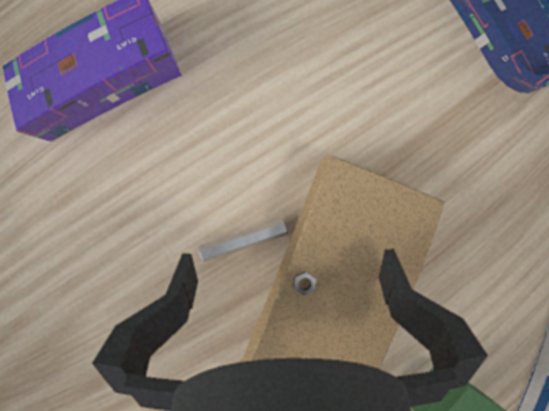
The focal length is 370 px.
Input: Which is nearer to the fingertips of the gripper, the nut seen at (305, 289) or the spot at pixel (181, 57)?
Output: My pick is the nut seen at (305, 289).
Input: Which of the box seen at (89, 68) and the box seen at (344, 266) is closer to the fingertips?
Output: The answer is the box seen at (344, 266).
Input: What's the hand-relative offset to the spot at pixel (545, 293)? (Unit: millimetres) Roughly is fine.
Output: 188 mm to the right, 61 mm down and 14 mm forward to get there.
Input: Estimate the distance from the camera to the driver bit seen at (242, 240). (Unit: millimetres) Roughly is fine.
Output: It's roughly 184 mm from the lens.
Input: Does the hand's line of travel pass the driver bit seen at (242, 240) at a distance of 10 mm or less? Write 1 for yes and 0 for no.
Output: 0
